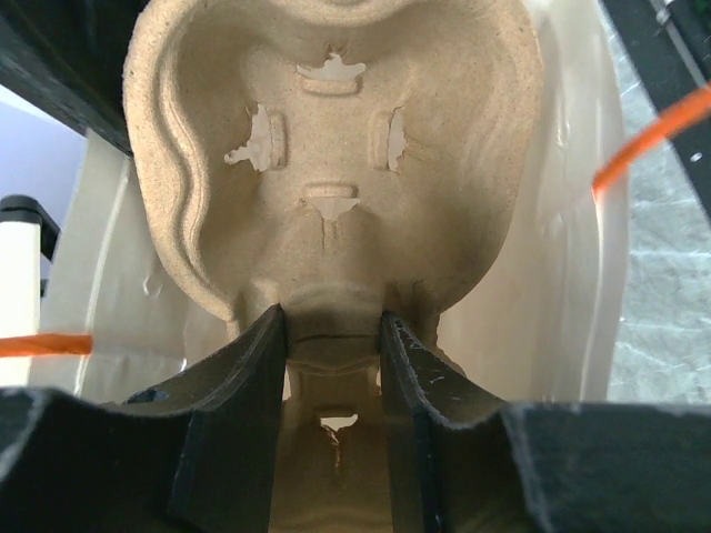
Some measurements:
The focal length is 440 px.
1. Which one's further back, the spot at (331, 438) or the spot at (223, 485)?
the spot at (331, 438)
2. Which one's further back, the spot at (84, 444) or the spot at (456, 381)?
the spot at (456, 381)
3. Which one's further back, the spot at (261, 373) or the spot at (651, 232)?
the spot at (651, 232)
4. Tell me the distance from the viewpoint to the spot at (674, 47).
around 31.6 centimeters
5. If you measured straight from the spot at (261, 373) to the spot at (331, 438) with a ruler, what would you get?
around 11.9 centimeters
